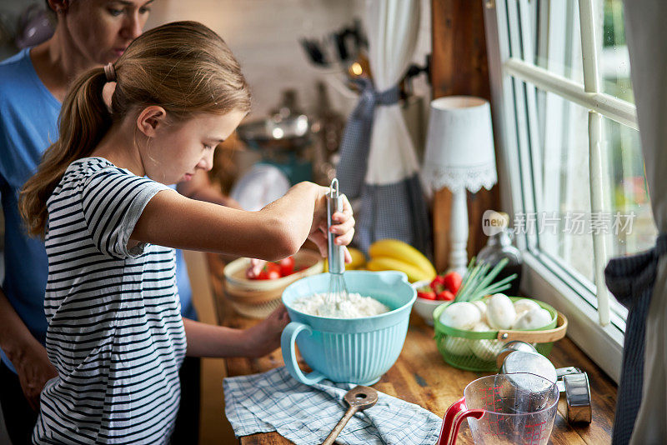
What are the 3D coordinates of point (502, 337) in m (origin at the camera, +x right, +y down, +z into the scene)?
(0.29, 0.19, 1.04)

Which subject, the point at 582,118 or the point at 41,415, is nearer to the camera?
the point at 41,415

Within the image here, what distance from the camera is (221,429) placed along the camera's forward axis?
1.95 metres

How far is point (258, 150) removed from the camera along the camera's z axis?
240cm

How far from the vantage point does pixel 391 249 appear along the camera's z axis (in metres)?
1.45

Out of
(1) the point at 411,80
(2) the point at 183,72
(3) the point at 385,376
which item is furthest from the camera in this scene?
(1) the point at 411,80

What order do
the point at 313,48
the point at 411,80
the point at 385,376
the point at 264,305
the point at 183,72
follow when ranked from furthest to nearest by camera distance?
the point at 313,48 → the point at 411,80 → the point at 264,305 → the point at 385,376 → the point at 183,72

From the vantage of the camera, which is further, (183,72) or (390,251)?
(390,251)

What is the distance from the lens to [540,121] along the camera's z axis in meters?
1.35

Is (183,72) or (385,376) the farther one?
(385,376)

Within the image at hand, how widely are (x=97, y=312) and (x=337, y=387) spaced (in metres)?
0.41

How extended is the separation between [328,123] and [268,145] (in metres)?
0.37

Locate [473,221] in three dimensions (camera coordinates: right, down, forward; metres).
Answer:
(0.34, 0.00, 1.48)

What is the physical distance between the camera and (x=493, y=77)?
4.54 ft

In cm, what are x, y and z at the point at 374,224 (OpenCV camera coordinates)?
(11, 1, 162)

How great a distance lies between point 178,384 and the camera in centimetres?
103

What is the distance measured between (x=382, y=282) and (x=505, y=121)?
50 cm

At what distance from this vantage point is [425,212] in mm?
1600

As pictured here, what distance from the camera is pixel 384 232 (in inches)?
63.0

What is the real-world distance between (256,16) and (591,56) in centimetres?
220

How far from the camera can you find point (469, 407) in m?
0.84

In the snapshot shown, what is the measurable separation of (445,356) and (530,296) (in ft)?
1.09

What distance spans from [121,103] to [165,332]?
36 centimetres
